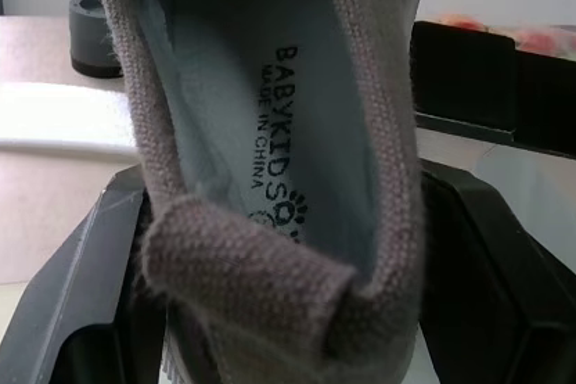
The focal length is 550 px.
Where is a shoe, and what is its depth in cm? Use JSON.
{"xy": [241, 150], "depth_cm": 10.7}
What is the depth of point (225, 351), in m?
0.068
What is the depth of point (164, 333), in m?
0.073
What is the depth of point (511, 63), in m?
0.135
